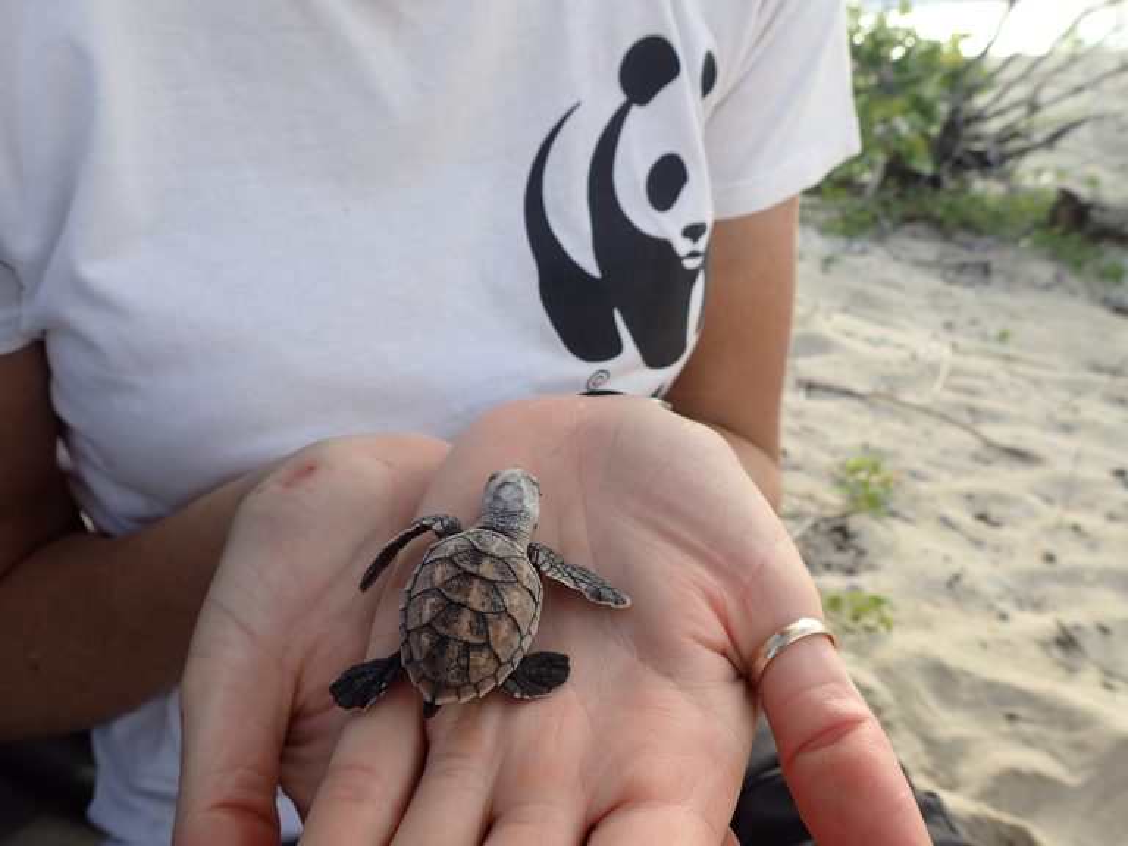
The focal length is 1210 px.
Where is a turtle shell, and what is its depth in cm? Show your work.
Pixel: (469, 614)
Endpoints: (434, 702), (501, 535)
Span in the image = √((501 - 434)² + (702 - 535)²) = 180 px
Physical span ≈ 4.0 cm
Distance = focal length × physical span / span in the image = 1210 × 4.0 / 180 = 26.9 cm
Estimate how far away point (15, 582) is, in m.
0.306
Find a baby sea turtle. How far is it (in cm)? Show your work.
Pixel: (473, 605)
Endpoints: (362, 708), (538, 485)
Span in the image = √((538 - 362)² + (708 - 485)²) = 284 px
Physical span ≈ 6.2 cm
Distance = focal length × physical span / span in the image = 1210 × 6.2 / 284 = 26.4 cm
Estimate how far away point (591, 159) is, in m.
0.308
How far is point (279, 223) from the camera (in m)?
0.278
